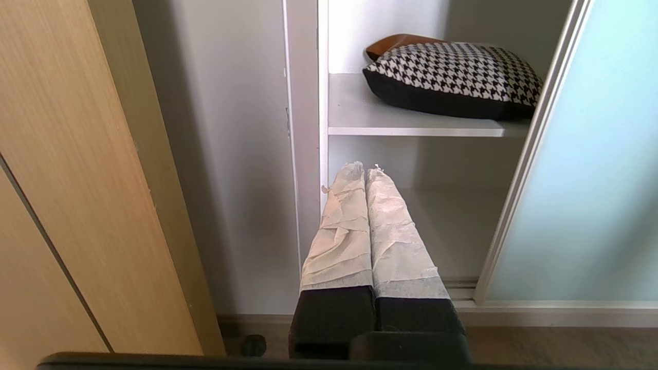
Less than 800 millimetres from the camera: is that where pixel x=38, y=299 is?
Yes
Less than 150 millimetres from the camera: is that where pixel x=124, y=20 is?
No
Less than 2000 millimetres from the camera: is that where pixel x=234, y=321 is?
Yes
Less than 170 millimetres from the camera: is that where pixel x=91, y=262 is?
No
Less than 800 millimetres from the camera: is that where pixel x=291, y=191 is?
Yes
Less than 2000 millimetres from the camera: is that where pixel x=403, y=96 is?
Yes
